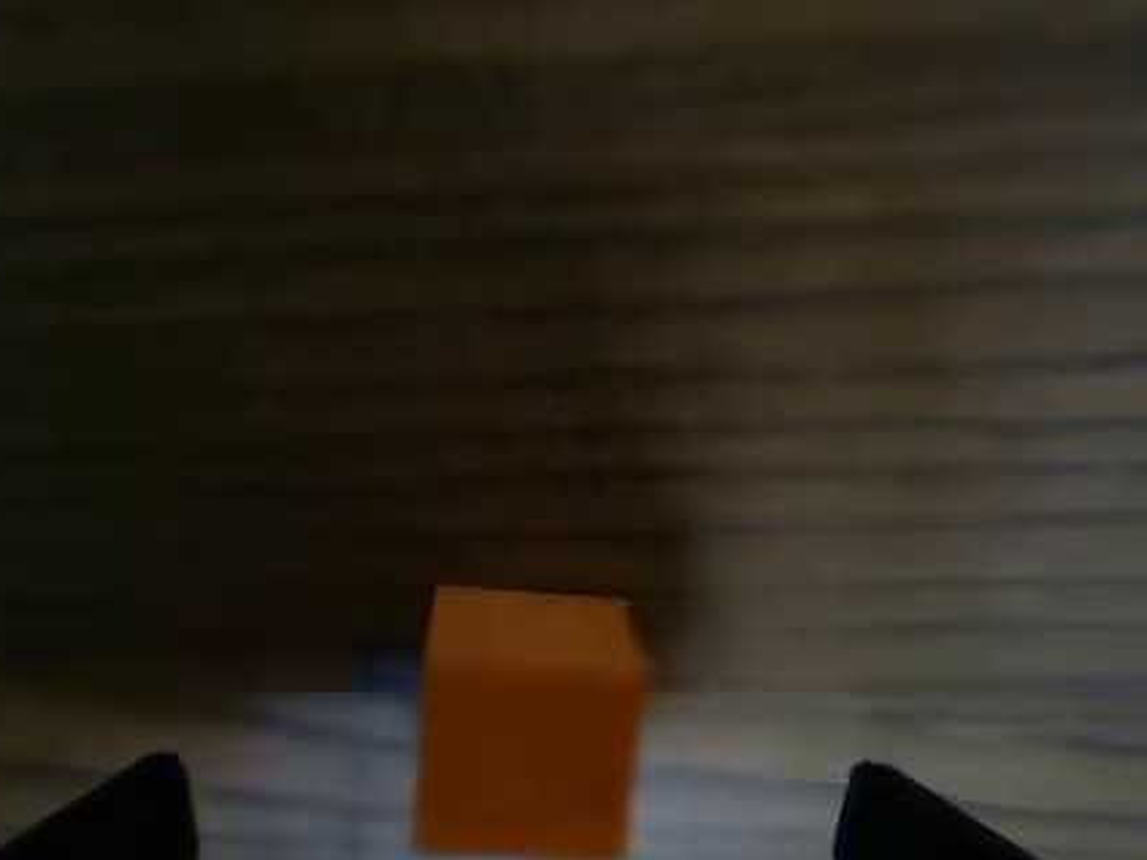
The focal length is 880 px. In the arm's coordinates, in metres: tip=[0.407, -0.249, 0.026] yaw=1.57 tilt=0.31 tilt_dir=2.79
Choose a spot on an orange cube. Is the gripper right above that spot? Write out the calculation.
Orange cube: pixel (534, 672)
Going straight down, the gripper lands at: (505, 784)
Gap right in the image ≈ 0.003 m
Gap up in the image ≈ 0.014 m
Image right, in the arm's axes = (cos(yaw), sin(yaw)) = (cos(1.57), sin(1.57)) = (0.001, 1.000)
Image up, in the arm's axes = (-sin(yaw), cos(yaw)) = (-1.000, 0.001)
Move = gap right · image right + gap up · image up = 0.003 · (0.001, 1.000) + 0.014 · (-1.000, 0.001) = (-0.014, 0.003) m
New position = tip + move = (0.407, -0.249) + (-0.014, 0.003) = (0.393, -0.246) m
Distance to move = √((-0.014)² + 0.003²) = 0.014 m
Lined up (within 0.02 m)? 0.014 < 0.02, so yes
